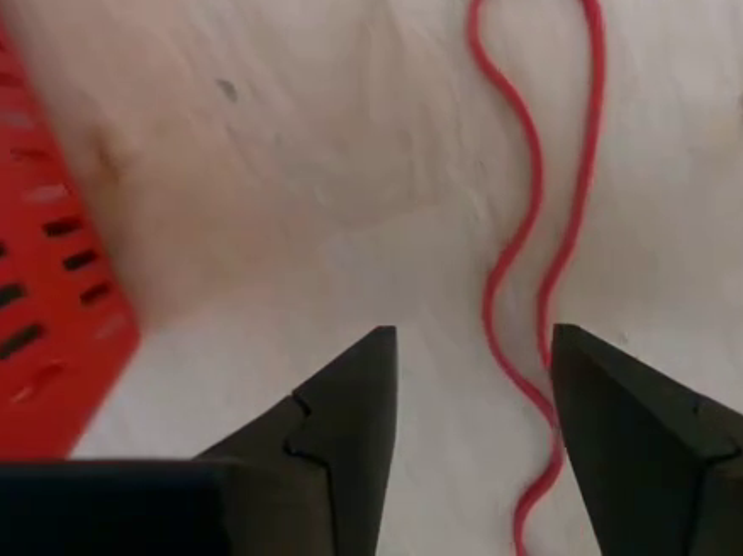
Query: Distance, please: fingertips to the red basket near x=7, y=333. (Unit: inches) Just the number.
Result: 3.1
